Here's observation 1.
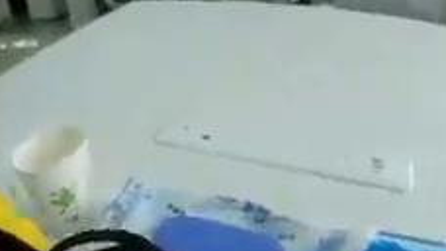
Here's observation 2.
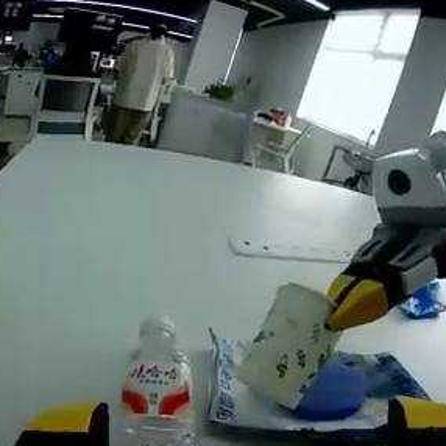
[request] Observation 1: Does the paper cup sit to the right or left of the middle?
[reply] left
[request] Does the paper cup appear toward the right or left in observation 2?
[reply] right
